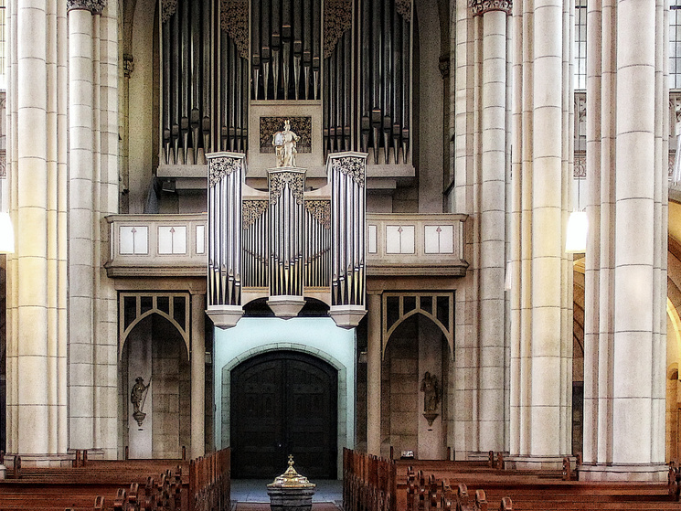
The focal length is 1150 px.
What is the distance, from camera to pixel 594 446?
11.6m

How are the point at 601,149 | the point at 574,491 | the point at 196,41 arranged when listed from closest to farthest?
the point at 574,491
the point at 601,149
the point at 196,41

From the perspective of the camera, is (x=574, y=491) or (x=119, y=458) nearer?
(x=574, y=491)

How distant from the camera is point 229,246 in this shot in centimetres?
2020

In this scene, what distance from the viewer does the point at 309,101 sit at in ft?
76.7

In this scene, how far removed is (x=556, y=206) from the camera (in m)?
16.1

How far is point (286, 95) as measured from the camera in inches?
923

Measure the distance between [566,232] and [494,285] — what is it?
164 inches

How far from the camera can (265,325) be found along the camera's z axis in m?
25.4

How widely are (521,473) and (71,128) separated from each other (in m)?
10.6

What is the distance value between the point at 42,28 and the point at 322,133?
8.60m

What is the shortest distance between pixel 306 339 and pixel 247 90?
5.69 meters

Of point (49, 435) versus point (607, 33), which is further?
point (49, 435)

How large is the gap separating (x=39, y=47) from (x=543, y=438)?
28.1ft

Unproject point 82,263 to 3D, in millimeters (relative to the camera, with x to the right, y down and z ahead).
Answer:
(-4589, 143, 20220)

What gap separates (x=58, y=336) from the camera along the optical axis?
15.8 metres

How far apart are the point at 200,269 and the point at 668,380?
11048mm

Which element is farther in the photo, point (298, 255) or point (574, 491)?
point (298, 255)

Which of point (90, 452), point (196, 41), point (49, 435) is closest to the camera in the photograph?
point (49, 435)

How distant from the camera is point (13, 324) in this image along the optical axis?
1531 cm

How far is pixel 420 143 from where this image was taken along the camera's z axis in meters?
24.1

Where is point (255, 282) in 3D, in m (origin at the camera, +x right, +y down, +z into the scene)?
(-1.51, 0.49, 20.28)

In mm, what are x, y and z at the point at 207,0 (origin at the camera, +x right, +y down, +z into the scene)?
(-2715, -5169, 23671)
